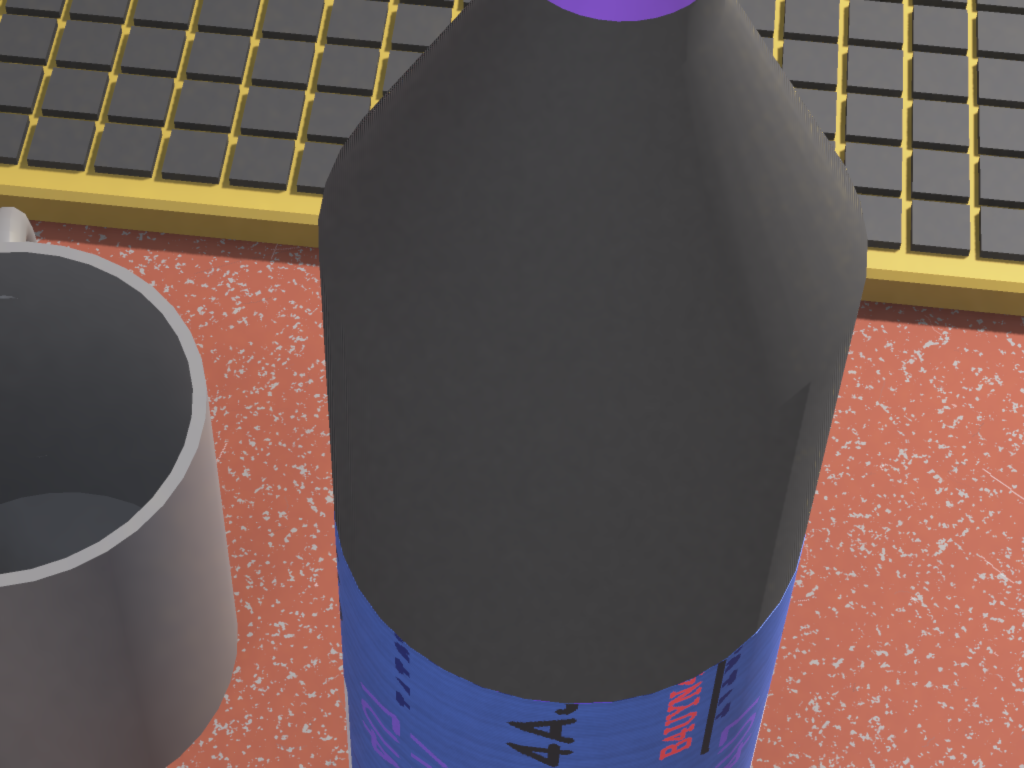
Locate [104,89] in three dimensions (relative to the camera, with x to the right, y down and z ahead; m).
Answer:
(-0.117, -0.084, 0.691)

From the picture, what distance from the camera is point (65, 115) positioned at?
68.6 centimetres

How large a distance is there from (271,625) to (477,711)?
0.604 feet

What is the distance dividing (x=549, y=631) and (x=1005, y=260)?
11.90 inches

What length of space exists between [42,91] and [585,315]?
0.379 meters

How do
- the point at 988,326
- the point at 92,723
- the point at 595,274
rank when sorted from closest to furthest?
the point at 595,274
the point at 92,723
the point at 988,326

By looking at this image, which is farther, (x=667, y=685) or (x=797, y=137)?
(x=667, y=685)

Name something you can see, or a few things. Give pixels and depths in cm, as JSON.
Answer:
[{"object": "mug", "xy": [71, 477], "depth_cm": 62.0}]

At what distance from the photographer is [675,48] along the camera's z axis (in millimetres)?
333

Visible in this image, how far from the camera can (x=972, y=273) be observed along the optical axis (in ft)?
2.176

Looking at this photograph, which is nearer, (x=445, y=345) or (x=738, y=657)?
(x=445, y=345)

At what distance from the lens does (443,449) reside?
371 millimetres

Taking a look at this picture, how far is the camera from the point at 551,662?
0.412 m

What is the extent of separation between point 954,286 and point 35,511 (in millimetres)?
255

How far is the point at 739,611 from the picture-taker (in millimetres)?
418

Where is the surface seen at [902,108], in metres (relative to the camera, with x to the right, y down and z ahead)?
(0.112, -0.079, 0.694)

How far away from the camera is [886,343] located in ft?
2.185

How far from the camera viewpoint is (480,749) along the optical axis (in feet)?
1.457
